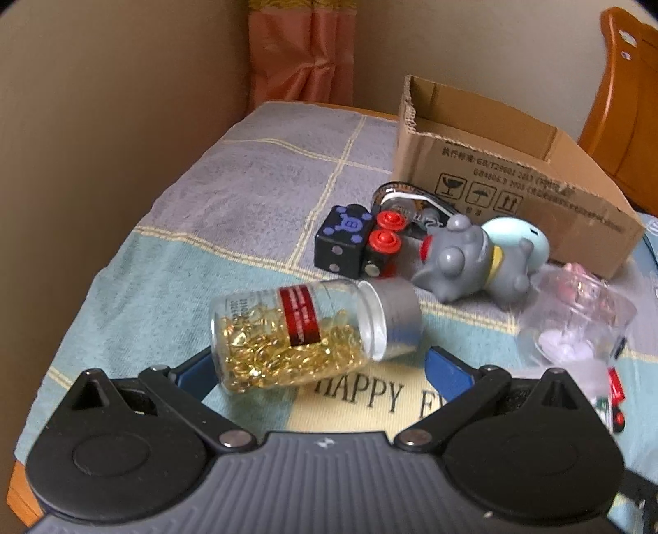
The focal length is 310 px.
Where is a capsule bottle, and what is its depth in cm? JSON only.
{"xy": [304, 333], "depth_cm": 12.1}
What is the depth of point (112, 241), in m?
0.41
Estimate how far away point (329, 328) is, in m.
0.12
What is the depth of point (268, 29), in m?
0.46
